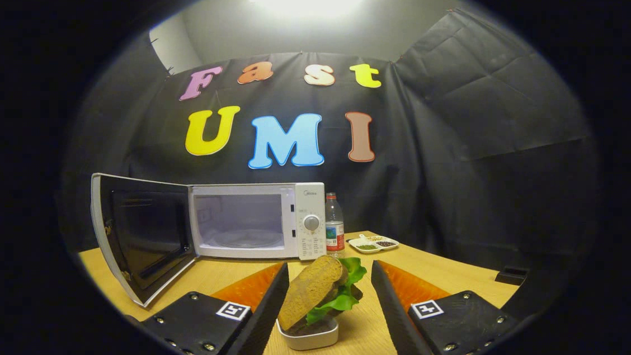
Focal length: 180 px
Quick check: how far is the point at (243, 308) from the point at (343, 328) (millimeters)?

About 207 mm.

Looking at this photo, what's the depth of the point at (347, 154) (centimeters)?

About 85.0 cm.

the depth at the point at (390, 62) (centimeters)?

About 102.5 cm.

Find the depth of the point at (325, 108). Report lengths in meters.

About 0.893 m.

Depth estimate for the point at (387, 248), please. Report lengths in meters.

About 0.515 m.

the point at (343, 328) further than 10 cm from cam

Yes.

